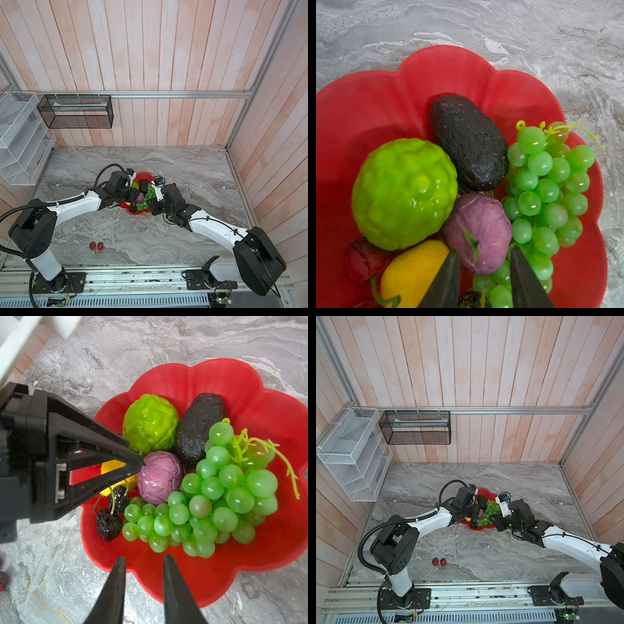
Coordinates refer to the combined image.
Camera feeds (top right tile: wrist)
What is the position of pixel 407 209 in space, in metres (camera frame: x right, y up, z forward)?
(-0.034, -0.029, 0.099)

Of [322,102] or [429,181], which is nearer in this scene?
[429,181]

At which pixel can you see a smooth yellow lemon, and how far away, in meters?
(414, 269), 0.113 meters

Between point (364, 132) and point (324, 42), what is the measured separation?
11.6 cm

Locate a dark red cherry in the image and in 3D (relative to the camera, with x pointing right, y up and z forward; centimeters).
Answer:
(363, 258), at (-6.9, -6.4, 11.7)

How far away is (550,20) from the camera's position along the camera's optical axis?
27.8cm

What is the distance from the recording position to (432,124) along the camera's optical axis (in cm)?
15.6

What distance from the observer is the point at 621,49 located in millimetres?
306

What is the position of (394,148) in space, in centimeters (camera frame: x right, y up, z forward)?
(-4.5, 0.3, 11.0)

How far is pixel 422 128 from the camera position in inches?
6.88

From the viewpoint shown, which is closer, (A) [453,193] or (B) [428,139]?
(A) [453,193]

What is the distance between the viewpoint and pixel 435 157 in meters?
0.116

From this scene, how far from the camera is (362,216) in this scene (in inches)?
4.14

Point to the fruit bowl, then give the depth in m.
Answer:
[349,93], 0.134 m

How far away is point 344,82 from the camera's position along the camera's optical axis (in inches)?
5.13

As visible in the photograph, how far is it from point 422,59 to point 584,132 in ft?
0.742

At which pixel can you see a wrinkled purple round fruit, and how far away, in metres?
(480, 229), 0.120 metres

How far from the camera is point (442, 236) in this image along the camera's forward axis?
13.7cm

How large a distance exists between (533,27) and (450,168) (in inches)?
10.42

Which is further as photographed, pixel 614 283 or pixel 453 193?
pixel 614 283

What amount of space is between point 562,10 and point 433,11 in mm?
225
